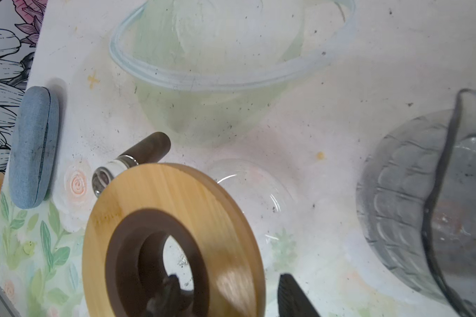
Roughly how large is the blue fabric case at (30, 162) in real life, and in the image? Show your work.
True span ~ 15.6 cm
Edges: (23, 208), (43, 87)
Span in the image = sqrt((43 - 23)**2 + (208 - 87)**2) = 123 px
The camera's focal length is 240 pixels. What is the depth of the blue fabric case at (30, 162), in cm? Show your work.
Depth = focal length * true span / span in the image = 240 * 15.6 / 123 = 30.4 cm
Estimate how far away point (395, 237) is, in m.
0.127
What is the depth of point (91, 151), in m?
0.311
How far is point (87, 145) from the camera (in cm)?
31.4
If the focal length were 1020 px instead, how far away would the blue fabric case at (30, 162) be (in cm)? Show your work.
Depth = focal length * true span / span in the image = 1020 * 15.6 / 123 = 129.4 cm
